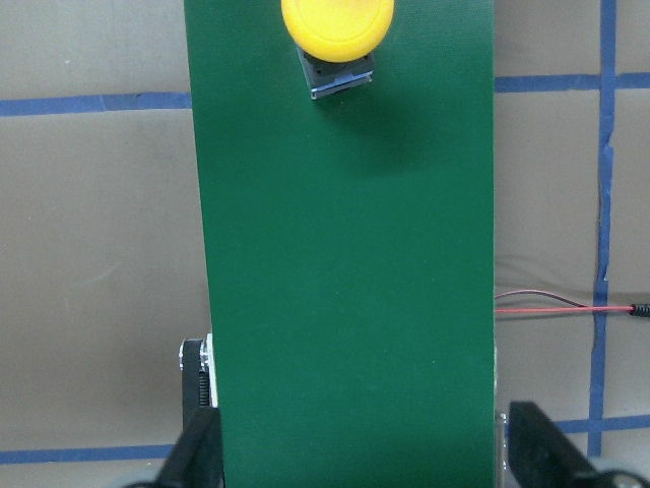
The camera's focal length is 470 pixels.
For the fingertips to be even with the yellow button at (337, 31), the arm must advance 1.9 centimetres.
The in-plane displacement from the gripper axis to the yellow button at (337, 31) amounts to 0.8 centimetres to the left and 13.0 centimetres up.
